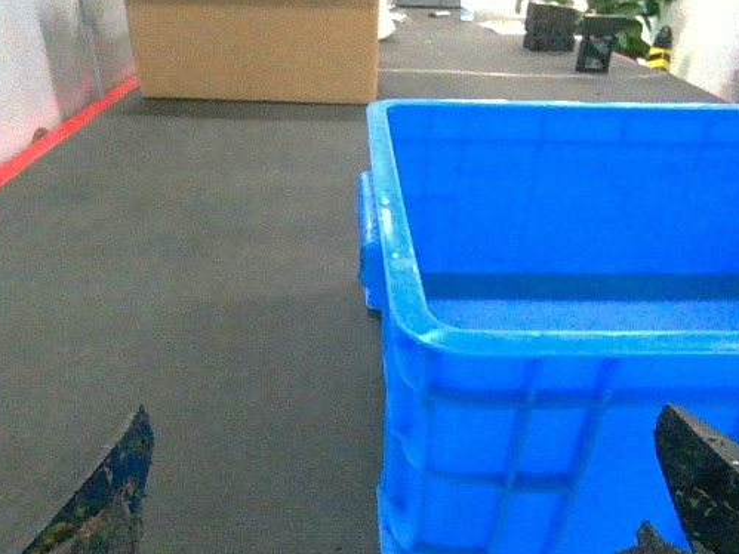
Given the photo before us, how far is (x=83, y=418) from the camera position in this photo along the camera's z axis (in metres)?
0.404

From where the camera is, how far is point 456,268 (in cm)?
56.9

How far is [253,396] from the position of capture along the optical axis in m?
0.428

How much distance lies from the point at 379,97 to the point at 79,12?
58.5cm

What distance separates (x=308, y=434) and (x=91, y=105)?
998mm

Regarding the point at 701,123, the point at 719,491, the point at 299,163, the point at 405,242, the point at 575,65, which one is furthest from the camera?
the point at 575,65

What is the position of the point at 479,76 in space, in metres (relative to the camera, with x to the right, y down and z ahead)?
(0.268, -0.492, 1.489)

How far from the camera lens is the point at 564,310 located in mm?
525

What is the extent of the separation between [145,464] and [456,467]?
180mm

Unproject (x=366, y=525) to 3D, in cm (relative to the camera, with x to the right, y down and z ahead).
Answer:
(-0.2, 14.2, 33.7)

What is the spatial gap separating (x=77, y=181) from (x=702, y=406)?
2.547 feet

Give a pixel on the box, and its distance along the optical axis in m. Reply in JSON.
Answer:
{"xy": [579, 372], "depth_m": 0.223}

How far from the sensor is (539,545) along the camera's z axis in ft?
0.917

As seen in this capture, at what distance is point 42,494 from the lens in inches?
3.05

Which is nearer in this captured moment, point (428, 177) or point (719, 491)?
point (719, 491)

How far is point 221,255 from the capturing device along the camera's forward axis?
0.618m

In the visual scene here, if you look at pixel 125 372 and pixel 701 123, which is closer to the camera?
pixel 125 372

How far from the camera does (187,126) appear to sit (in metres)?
1.024
